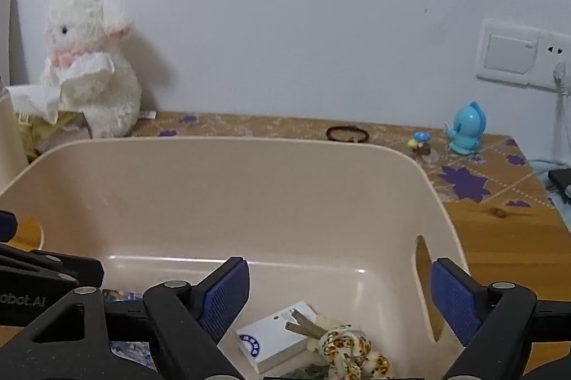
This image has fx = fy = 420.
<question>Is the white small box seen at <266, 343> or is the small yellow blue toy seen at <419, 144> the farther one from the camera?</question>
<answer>The small yellow blue toy</answer>
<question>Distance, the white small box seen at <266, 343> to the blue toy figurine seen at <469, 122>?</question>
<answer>Approx. 0.384 meters</answer>
